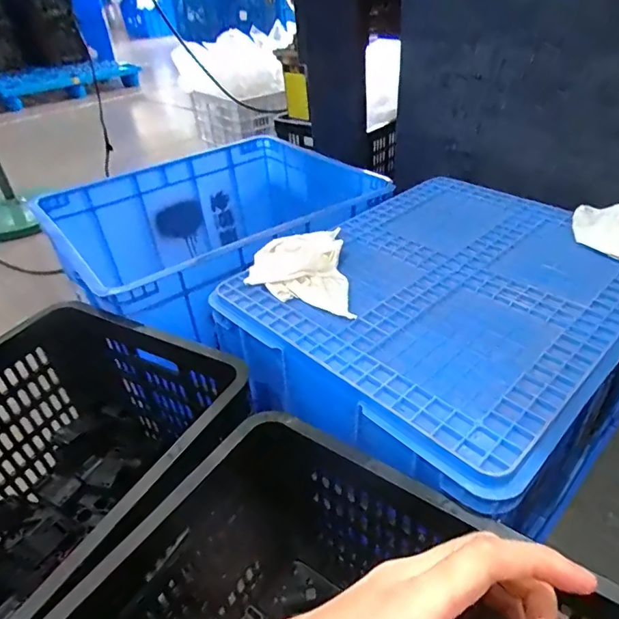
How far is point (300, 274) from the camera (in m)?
0.661
